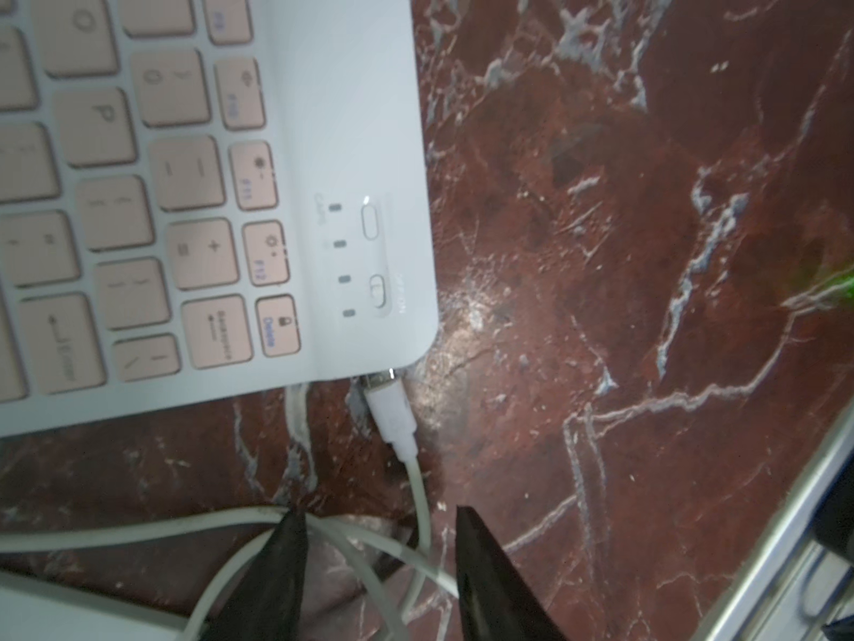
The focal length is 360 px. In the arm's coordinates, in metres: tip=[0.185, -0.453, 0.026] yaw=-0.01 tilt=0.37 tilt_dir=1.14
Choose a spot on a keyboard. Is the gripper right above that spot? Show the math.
Keyboard: at (151, 221)
Going straight down, the gripper lands at: (373, 497)
Gap right in the image ≈ -0.053 m
Gap up in the image ≈ 0.073 m
Image right, in the arm's axes = (cos(yaw), sin(yaw)) = (cos(-0.01), sin(-0.01)) = (1.000, -0.010)
Image up, in the arm's axes = (-sin(yaw), cos(yaw)) = (0.010, 1.000)
Move = gap right × image right + gap up × image up = -0.053 × (1.000, -0.010) + 0.073 × (0.010, 1.000) = (-0.052, 0.074) m
Target = tip + move = (0.185, -0.453) + (-0.052, 0.074) = (0.133, -0.379) m
Length of the move = √((-0.052)² + 0.074²) = 0.090 m
Lined up (within 0.02 m)? 0.090 ≥ 0.02, so no
